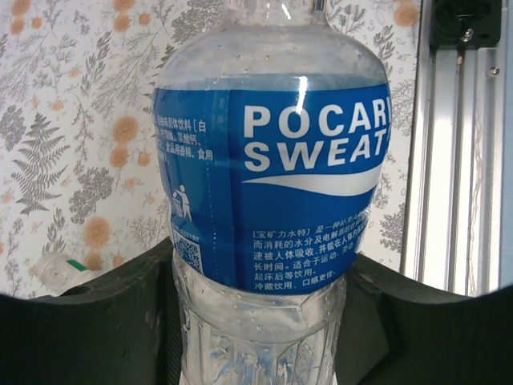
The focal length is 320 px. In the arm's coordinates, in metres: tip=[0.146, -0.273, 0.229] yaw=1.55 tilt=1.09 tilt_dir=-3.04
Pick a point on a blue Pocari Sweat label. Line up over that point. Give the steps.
Blue Pocari Sweat label: pixel (269, 172)
Where the gripper would land: (256, 232)
Error right in the image ~ 0.023 m
Error up in the image ~ 0.004 m
Image right, in the arm's axes = (cos(yaw), sin(yaw)) = (cos(1.55), sin(1.55)) = (0.021, 1.000)
Image up, in the arm's axes = (-sin(yaw), cos(yaw)) = (-1.000, 0.021)
Move = error right * image right + error up * image up = 0.023 * (0.021, 1.000) + 0.004 * (-1.000, 0.021) = (-0.004, 0.023) m
New position = tip + move = (0.146, -0.273) + (-0.004, 0.023) = (0.142, -0.250) m
Distance to move = sqrt((-0.004)**2 + 0.023**2) = 0.023 m
Lined up already (within 0.02 m)? 0.023 >= 0.02, so no
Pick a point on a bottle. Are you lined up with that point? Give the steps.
Bottle: pixel (58, 272)
Where the gripper would land: (256, 232)
Error right in the image ~ -0.277 m
Error up in the image ~ -0.030 m
Image right, in the arm's axes = (cos(yaw), sin(yaw)) = (cos(1.55), sin(1.55)) = (0.021, 1.000)
Image up, in the arm's axes = (-sin(yaw), cos(yaw)) = (-1.000, 0.021)
Move = error right * image right + error up * image up = -0.277 * (0.021, 1.000) + (-0.030) * (-1.000, 0.021) = (0.024, -0.278) m
New position = tip + move = (0.146, -0.273) + (0.024, -0.278) = (0.170, -0.551) m
Distance to move = sqrt(0.024**2 + (-0.278)**2) = 0.279 m
Lined up (within 0.02 m)? 0.279 >= 0.02, so no
